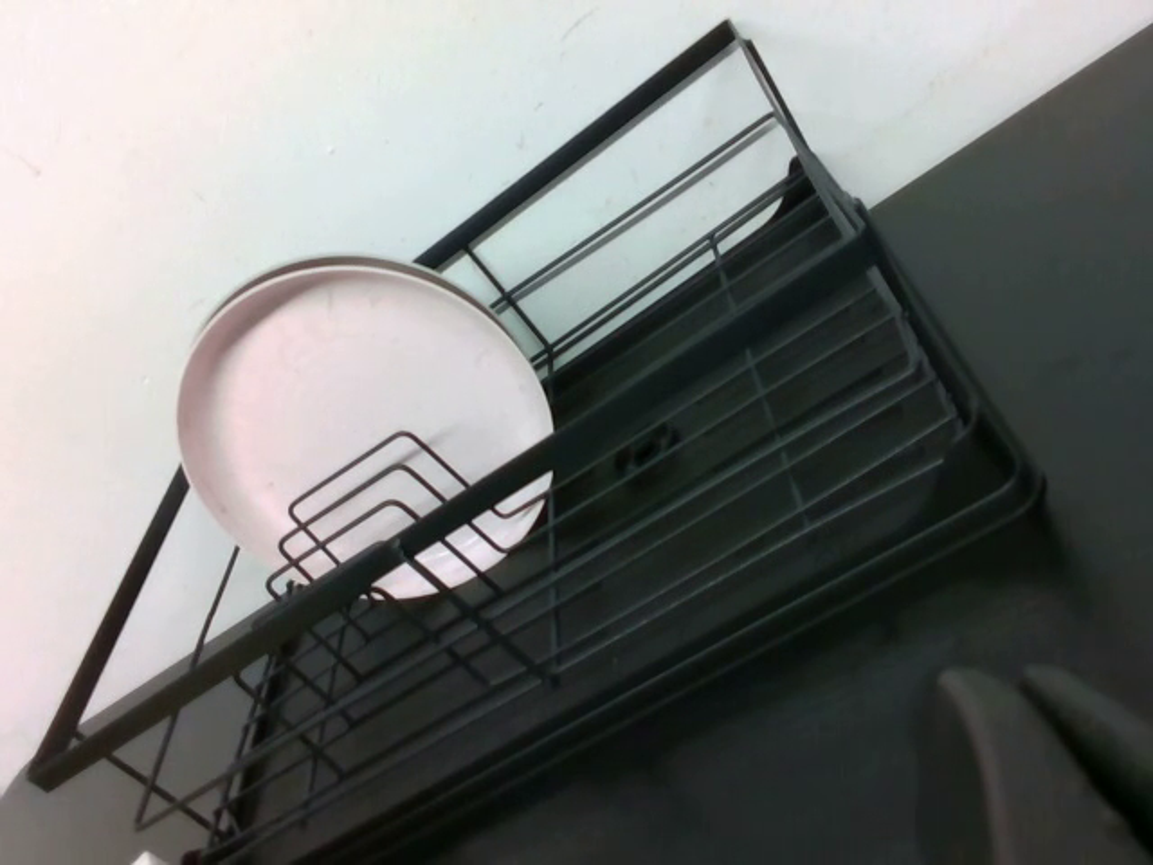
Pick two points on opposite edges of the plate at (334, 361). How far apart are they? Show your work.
Actual size ≈ 18.4 cm
Edges: (196, 489), (482, 305)
Apparent size = √((482 − 196)² + (489 − 305)²) = 340 px
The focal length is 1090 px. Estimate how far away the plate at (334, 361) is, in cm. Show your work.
Distance from the camera = focal length × actual size ÷ apparent size = 1090 × 18.4 ÷ 340 = 59.0 cm
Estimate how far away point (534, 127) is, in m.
0.65
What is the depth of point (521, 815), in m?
0.45
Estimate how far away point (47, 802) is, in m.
0.70
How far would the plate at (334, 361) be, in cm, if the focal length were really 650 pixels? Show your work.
Distance from the camera = focal length × actual size ÷ apparent size = 650 × 18.4 ÷ 340 = 35.2 cm
